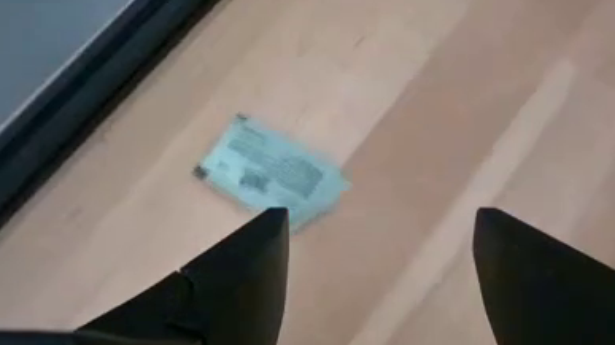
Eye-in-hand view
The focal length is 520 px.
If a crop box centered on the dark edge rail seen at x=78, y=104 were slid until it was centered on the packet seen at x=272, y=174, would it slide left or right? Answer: Right
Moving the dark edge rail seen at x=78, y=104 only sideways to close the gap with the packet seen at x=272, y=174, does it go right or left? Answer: Right
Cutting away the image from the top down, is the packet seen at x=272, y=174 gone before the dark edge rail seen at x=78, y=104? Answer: No
